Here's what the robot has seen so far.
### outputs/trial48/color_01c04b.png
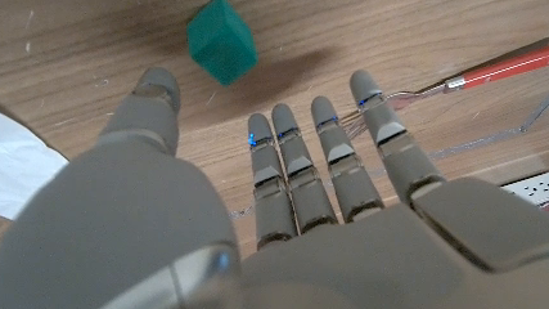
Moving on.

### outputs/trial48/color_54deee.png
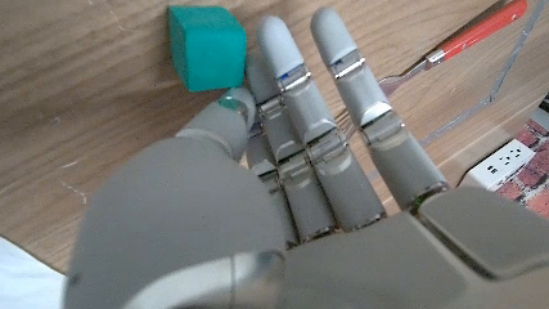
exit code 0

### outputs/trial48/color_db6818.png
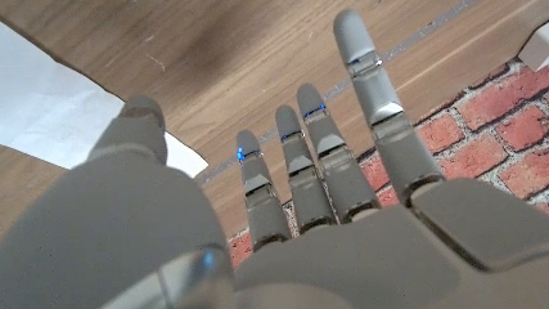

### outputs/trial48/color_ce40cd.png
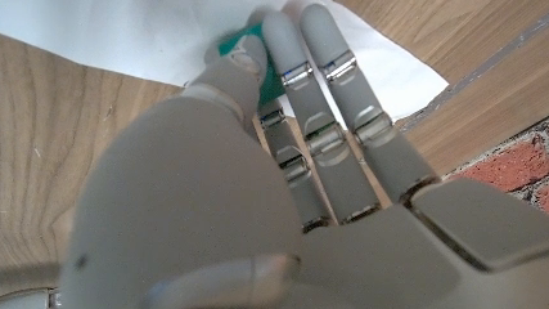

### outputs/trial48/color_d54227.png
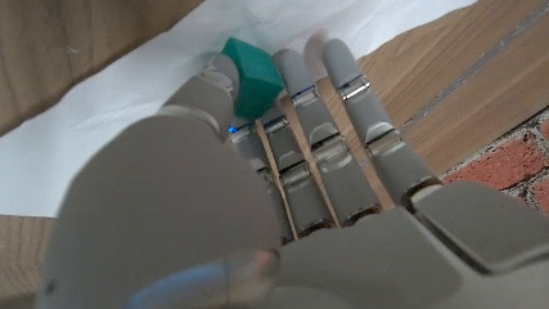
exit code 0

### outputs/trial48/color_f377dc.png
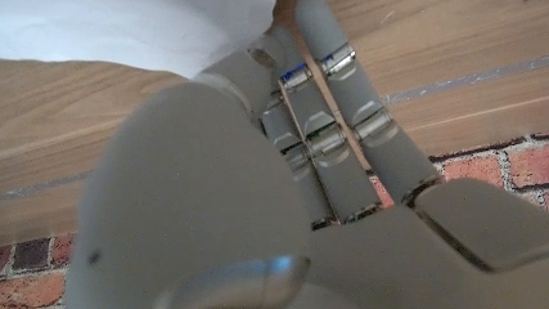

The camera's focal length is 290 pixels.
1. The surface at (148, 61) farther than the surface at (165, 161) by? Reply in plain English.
The extra depth of the surface at (148, 61) over the surface at (165, 161) is 10.2 centimeters.
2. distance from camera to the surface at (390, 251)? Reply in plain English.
The surface at (390, 251) lies at roughly 6.1 centimeters from the camera.
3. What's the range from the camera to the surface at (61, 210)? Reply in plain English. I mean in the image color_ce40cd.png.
The distance between the camera and the surface at (61, 210) comes out to 25.5 centimeters.
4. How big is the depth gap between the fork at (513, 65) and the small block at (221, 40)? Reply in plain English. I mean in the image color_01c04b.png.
The depth of the fork at (513, 65) exceeds that of the small block at (221, 40) by 9.1 centimeters.
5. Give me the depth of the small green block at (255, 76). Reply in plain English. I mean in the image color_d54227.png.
From where the picture was taken, the small green block at (255, 76) is about 13.1 centimeters away.
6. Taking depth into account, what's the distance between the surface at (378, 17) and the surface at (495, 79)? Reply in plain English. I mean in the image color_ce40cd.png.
The vector from the surface at (378, 17) to the surface at (495, 79) has a length of 18.4 centimeters.
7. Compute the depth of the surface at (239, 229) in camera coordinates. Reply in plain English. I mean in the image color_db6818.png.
The surface at (239, 229) sits 61.7 centimeters from the camera.
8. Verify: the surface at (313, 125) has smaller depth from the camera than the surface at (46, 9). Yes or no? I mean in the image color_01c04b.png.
No
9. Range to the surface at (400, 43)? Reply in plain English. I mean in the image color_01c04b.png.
From where the picture was taken, the surface at (400, 43) is about 20.6 centimeters away.
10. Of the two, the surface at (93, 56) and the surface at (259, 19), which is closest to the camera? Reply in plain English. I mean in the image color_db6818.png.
Between the surface at (93, 56) and the surface at (259, 19), the one that comes first in depth is the surface at (93, 56).
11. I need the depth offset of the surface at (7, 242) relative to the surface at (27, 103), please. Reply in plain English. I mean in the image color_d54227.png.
The distance from the camera to the surface at (7, 242) minus the distance to the surface at (27, 103) comes out to 9.1 centimeters.
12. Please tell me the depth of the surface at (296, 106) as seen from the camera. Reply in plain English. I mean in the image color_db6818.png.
The range from the camera to the surface at (296, 106) is 33.8 centimeters.
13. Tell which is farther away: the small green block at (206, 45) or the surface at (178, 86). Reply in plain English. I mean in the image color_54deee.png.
Between the small green block at (206, 45) and the surface at (178, 86), the more distant from the lens is the surface at (178, 86).
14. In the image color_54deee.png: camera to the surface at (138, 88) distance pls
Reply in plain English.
Relative to the camera, the surface at (138, 88) sits at a depth of 12.7 centimeters.
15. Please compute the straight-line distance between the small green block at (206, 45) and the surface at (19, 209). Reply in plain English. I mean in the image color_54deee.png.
The actual distance between the small green block at (206, 45) and the surface at (19, 209) is close to 10.9 centimeters.
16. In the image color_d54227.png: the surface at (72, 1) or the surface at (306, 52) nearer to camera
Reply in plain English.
Of the surface at (72, 1) and the surface at (306, 52), the camera is closer to the surface at (72, 1).
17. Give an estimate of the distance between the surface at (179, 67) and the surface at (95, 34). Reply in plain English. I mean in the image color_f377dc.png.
As the crow flies, the surface at (179, 67) to the surface at (95, 34) is 4.1 centimeters.
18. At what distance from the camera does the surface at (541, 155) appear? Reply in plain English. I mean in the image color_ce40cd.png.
The photo places the surface at (541, 155) at a depth of 40.4 centimeters.
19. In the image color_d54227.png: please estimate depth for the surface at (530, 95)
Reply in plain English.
The scene depth at the surface at (530, 95) is 34.6 centimeters.
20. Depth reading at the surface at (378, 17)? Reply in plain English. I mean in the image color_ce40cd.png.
The estimated depth of the surface at (378, 17) from the camera is 16.8 centimeters.
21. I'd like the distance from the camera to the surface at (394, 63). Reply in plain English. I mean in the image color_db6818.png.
Measured from the camera, the surface at (394, 63) is 36.7 centimeters away.
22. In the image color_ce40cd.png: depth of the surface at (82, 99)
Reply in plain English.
The depth of the surface at (82, 99) is 16.3 centimeters.
